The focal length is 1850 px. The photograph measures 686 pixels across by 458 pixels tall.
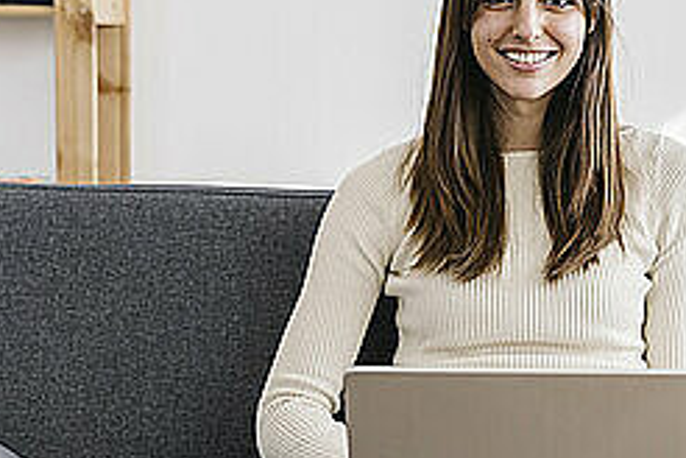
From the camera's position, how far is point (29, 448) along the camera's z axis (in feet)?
7.54

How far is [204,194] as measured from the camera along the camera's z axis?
2398mm

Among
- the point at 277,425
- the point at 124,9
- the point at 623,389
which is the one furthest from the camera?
the point at 124,9

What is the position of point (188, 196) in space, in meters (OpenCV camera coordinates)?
(-0.20, -0.04, 2.39)

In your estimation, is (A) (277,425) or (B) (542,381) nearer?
(B) (542,381)

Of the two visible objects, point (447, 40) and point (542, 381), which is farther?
point (447, 40)

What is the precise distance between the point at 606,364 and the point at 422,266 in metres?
0.25

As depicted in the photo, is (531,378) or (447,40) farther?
(447,40)

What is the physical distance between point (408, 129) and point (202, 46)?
43 cm

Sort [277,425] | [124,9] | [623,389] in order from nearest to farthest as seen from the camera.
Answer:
[623,389] → [277,425] → [124,9]

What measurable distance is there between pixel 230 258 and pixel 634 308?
525 millimetres

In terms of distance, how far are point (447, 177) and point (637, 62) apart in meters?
1.39

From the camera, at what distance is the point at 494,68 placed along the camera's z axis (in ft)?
7.12

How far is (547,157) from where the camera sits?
2.20m

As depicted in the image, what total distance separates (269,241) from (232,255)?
5 centimetres

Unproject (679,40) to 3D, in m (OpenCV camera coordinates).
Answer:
(0.64, -0.36, 3.47)

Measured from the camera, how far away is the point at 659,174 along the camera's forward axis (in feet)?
7.19

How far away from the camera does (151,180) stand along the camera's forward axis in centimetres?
359

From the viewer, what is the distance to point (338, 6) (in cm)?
354

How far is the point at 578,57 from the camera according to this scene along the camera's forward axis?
2.18 meters

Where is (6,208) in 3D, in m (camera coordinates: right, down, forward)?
(-0.43, -0.03, 2.42)

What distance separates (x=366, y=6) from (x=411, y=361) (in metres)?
1.51

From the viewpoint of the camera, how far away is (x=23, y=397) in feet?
7.59
